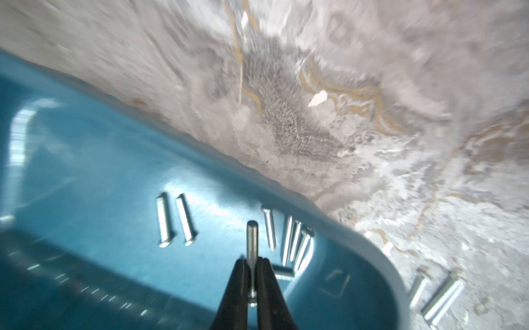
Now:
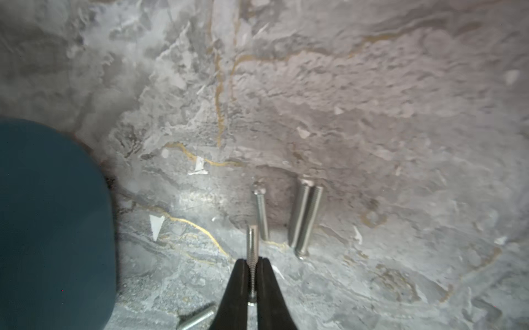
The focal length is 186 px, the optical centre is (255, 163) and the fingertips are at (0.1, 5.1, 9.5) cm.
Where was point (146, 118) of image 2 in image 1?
[368, 209]
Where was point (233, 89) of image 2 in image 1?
[435, 209]
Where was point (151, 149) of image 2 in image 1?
[359, 228]
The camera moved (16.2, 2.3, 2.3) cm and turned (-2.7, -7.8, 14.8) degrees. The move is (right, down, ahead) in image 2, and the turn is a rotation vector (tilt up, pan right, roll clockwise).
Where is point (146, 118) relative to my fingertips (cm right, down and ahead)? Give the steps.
Match in image 1: (368, 209)
Lens distortion: small
Corrected for the turn = (368, 209) rotated by (2.7, 7.8, -14.8) degrees = (413, 168)
Disparity in x = 413 − 146 = 267 px
Pixels from centre = 413 − 255 = 158 px
Depth = (focal length × move right − pixels from centre × move ahead) ÷ disparity = (186 × 16.2 − 158 × 2.3) ÷ 267 = (3013.2 − 363.4) ÷ 267 = 2649.8 ÷ 267 = 9.9 cm
Right of the camera ≈ -5.8 cm
Down from the camera ≈ -2.2 cm
Offset = (right, down, depth) − fingertips = (-5.8, -2.2, 9.9) − (0.1, 5.1, 9.5) = (-5.9, -7.3, 0.4) cm
If I closed now, would that point be between the fingertips? no
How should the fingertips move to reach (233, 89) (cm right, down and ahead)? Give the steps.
Match in image 1: (435, 209)
Lens distortion: small
Corrected for the turn = (435, 209) rotated by (2.7, 7.8, -14.8) degrees = (497, 148)
Disparity in x = 497 − 233 = 264 px
Pixels from centre = 497 − 255 = 242 px
Depth = (focal length × move right − pixels from centre × move ahead) ÷ disparity = (186 × 16.2 − 242 × 2.3) ÷ 264 = (3013.2 − 556.6) ÷ 264 = 2456.6 ÷ 264 = 9.3 cm
Right of the camera ≈ -1.1 cm
Down from the camera ≈ -3.4 cm
Offset = (right, down, depth) − fingertips = (-1.1, -3.4, 9.3) − (0.1, 5.1, 9.5) = (-1.2, -8.5, -0.2) cm
If I closed now, would that point be between the fingertips? no
